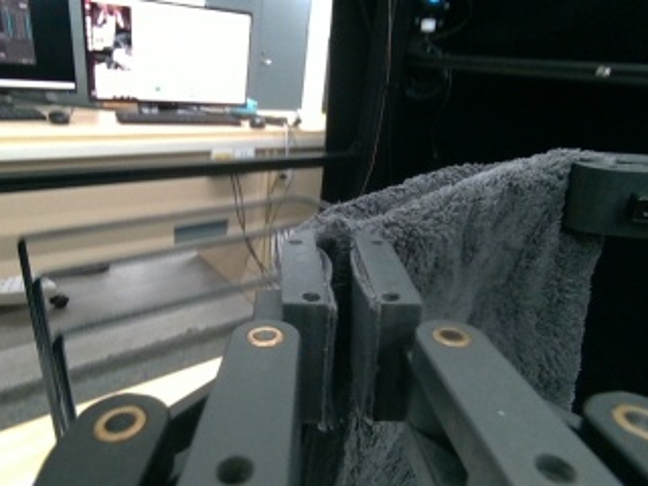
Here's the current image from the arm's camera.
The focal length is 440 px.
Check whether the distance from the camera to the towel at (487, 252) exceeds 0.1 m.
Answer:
Yes.
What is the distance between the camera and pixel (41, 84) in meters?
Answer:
The distance between the lens and pixel (41, 84) is 1.40 m.
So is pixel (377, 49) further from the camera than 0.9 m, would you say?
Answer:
Yes.
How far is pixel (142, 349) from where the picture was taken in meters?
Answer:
The range from the camera to pixel (142, 349) is 1.52 m.
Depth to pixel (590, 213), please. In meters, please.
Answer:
The distance from the camera to pixel (590, 213) comes out to 0.17 m.
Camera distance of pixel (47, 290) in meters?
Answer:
From the viewpoint of this photo, pixel (47, 290) is 1.58 m away.
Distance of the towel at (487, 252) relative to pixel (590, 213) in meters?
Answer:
Pixel (590, 213) and the towel at (487, 252) sit about 0.04 m from each other.
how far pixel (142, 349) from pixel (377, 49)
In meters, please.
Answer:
In the real scene, pixel (142, 349) and pixel (377, 49) are separated by 1.28 m, point to point.
